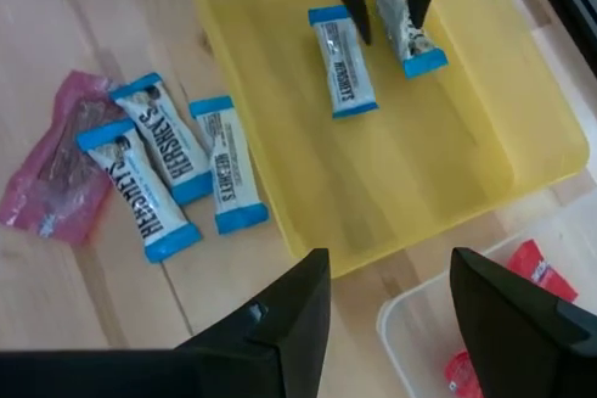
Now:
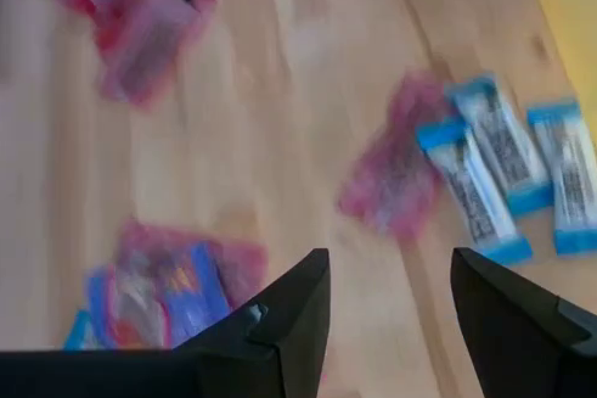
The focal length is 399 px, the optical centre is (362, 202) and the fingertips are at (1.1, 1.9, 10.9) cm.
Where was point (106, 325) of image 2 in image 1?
out of view
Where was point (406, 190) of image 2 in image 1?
[75, 194]
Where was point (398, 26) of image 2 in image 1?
[63, 26]
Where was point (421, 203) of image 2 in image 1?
[91, 206]
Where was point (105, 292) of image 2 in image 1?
out of view
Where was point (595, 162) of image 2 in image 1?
[244, 149]
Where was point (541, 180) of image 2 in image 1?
[202, 171]
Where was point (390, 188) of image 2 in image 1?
[58, 193]
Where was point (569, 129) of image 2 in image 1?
[223, 120]
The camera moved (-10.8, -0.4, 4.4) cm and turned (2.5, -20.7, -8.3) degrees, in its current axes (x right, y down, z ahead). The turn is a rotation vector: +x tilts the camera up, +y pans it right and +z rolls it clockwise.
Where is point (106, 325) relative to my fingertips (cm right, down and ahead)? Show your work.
In image 1: out of view, so can't triangulate
Depth by eye: about 23.9 cm
Right of the camera: about -15.5 cm
Down from the camera: about 7.5 cm
Offset = (right, down, depth) - fingertips = (-15.5, 7.5, 23.9) - (1.1, 1.9, 10.9) = (-16.6, 5.6, 13.0) cm
Would closing now pinch that exact spot? no
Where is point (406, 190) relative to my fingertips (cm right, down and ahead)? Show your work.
In image 1: (75, 194)
Lens distortion: small
With the camera's turn undone = (75, 194) rotated by (-2.5, 20.7, 8.3) degrees = (257, 186)
Shift in x = 257 - 406 = -149 px
Pixels from centre = 257 - 362 = -105 px
Depth = (focal length * move right - pixels from centre * move ahead) / shift = (399 * (-10.8) - (-105) * 4.4) / (-149) = (-4309.2 - (-462)) / (-149) = -3847.2 / (-149) = 25.8 cm
Right of the camera = (x - centre x) * depth / focal length = (406 - 362) * 25.8 / 399 = 2.8 cm
Down from the camera = (y - centre y) * depth / focal length = (190 - 202) * 25.8 / 399 = -0.8 cm
Offset = (right, down, depth) - fingertips = (2.8, -0.8, 25.8) - (1.1, 1.9, 10.9) = (1.7, -2.7, 14.9) cm
Would closing now pinch that exact spot? no
